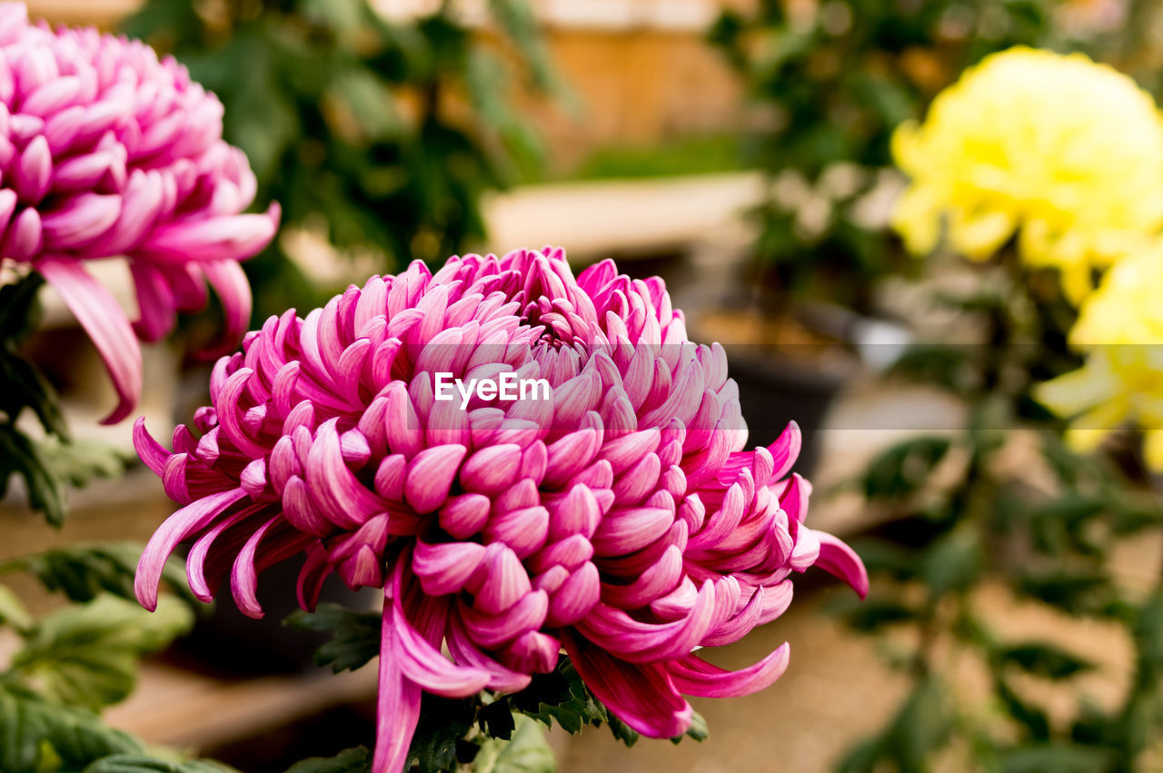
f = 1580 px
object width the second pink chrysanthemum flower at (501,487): 13.0 cm
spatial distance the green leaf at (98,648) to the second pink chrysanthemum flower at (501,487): 21.4 cm
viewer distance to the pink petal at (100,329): 35.5 cm
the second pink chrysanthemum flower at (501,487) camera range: 27.6 cm
